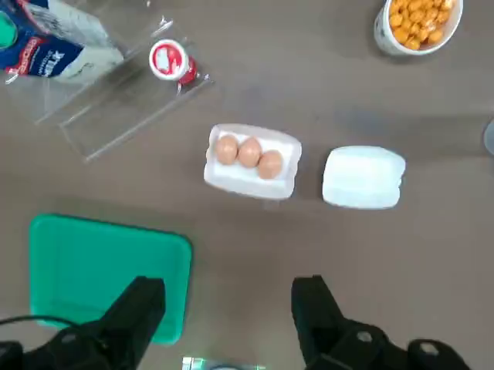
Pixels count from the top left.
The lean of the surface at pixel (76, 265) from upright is 90°.
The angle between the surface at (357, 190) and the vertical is 83°.
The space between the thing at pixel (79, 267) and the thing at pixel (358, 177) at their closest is 28.8 centimeters.
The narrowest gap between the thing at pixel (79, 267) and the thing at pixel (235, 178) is 13.0 centimeters.
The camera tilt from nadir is 13°.
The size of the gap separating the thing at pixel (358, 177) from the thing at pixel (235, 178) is 5.4 centimeters.
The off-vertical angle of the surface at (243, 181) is 81°.
